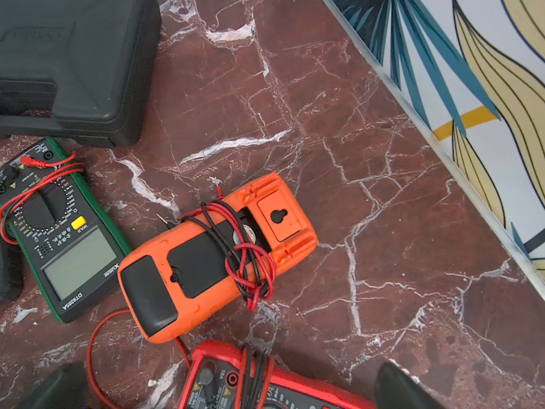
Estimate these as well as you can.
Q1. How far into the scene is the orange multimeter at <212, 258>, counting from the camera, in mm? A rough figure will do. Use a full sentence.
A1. From the viewpoint of this photo, the orange multimeter at <212, 258> is 251 millimetres away.

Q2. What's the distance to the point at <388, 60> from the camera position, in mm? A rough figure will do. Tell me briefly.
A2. The depth of the point at <388, 60> is 437 millimetres.

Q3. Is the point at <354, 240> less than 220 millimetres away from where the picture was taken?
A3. Nope.

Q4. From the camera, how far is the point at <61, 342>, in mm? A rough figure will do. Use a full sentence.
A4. The point at <61, 342> has a depth from the camera of 264 millimetres.

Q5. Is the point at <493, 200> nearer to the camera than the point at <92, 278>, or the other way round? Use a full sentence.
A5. Of the point at <92, 278> and the point at <493, 200>, the one in front from the camera's view is the point at <92, 278>.

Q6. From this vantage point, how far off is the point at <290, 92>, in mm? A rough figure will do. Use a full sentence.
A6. From where the picture was taken, the point at <290, 92> is about 367 millimetres away.

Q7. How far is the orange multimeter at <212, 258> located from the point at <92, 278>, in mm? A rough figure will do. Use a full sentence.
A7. Measured point to point, the orange multimeter at <212, 258> and the point at <92, 278> are 119 millimetres apart.

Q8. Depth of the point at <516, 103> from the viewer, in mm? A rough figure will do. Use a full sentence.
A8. The distance between the lens and the point at <516, 103> is 316 millimetres.

